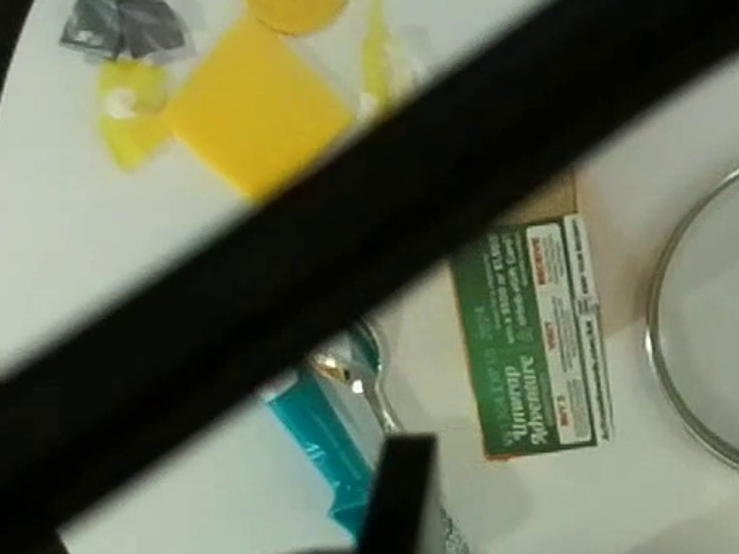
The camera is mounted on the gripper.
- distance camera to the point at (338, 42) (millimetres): 531
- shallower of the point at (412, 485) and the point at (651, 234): point at (412, 485)
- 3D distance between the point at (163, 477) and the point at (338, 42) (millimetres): 236
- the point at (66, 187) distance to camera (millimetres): 572
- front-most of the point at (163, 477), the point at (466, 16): point at (466, 16)
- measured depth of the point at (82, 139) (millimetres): 564
